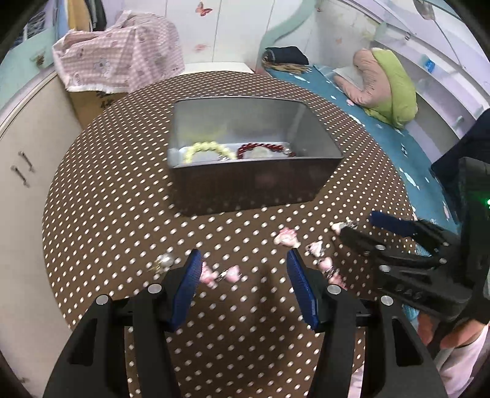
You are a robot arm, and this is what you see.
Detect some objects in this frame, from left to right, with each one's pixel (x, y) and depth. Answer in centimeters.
- dark brown box: [207, 185]; 14.0 cm
- pink hair tie: [208, 277]; 14.2 cm
- yellow bead bracelet: [224, 153]; 21.1 cm
- pink hair tie: [233, 275]; 14.4 cm
- red bead bracelet: [244, 148]; 22.0 cm
- pink hair tie: [287, 237]; 17.0 cm
- dark folded clothing: [291, 54]; 108.7 cm
- pink hair tie: [316, 249]; 16.6 cm
- pink hair tie: [326, 264]; 15.8 cm
- pink hair tie: [336, 279]; 15.3 cm
- pink pillow: [376, 90]; 91.4 cm

